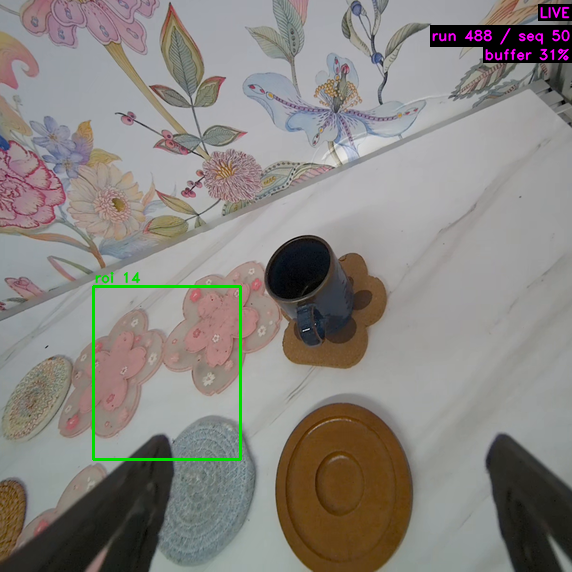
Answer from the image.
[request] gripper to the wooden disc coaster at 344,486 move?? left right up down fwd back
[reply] 1.6 cm to the right, 16.4 cm down and 8.9 cm forward in the gripper frame.
